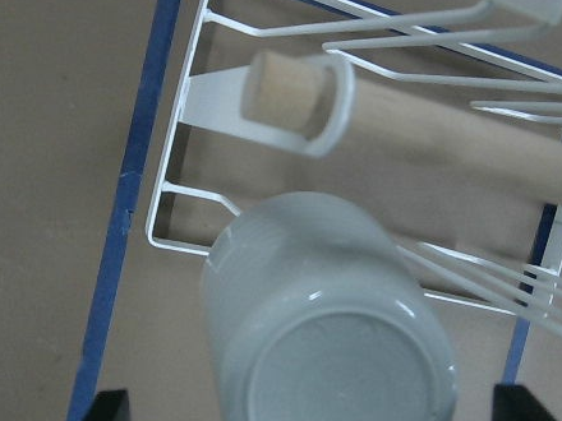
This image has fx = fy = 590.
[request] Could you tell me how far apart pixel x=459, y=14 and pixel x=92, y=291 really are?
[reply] It's about 221 mm.
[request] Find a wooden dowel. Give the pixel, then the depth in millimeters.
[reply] x=464, y=135, 116 mm
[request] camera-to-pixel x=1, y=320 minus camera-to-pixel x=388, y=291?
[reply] Just about 120 mm.
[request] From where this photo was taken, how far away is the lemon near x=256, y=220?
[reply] I can't answer that: there isn't a lemon in the photo.
